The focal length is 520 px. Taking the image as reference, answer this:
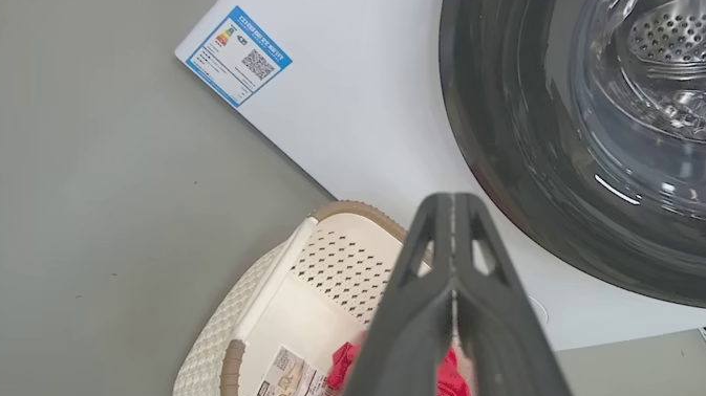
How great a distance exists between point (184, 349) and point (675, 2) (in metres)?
0.49

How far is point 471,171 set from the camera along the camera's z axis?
17.69 inches

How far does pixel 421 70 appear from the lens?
421 mm

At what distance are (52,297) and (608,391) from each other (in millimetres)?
841

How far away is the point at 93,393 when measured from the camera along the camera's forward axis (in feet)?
1.46

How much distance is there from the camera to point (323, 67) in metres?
0.47

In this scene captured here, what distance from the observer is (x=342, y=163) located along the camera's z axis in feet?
1.83

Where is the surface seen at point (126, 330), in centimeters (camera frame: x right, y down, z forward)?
(-18.1, 10.6, 46.9)

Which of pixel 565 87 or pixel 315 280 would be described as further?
pixel 315 280

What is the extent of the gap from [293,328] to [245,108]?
230mm

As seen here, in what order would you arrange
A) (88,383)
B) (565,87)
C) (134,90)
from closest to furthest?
(565,87)
(88,383)
(134,90)

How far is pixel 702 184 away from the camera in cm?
40.0

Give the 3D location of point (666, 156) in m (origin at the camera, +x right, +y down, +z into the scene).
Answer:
(0.275, -0.034, 0.405)

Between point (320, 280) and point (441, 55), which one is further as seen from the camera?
point (320, 280)

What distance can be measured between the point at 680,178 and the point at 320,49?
13.45 inches

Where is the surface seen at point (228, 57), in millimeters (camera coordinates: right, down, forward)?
(-119, -137, 506)

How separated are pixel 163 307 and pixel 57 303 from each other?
0.256 feet

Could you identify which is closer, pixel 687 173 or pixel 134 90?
pixel 687 173

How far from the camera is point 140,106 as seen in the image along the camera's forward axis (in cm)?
52.8

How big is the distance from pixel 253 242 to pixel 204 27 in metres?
0.22

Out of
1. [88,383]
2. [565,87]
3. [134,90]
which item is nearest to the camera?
[565,87]

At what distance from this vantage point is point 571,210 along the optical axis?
1.416 feet

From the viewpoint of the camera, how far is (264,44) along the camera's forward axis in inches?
18.67
